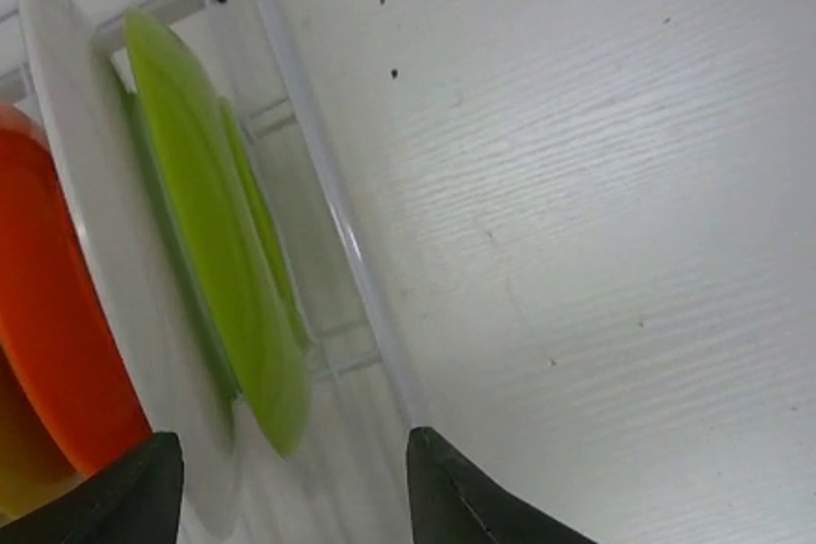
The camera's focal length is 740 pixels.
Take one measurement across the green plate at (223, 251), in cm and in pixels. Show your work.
Physical size ≈ 13.1 cm
Opposite edges: (148, 16), (294, 448)
Apparent size = sqrt((294 - 148)^2 + (448 - 16)^2) = 456 px
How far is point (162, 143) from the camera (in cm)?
17.6
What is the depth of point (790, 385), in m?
0.278
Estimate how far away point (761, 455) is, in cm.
28.3
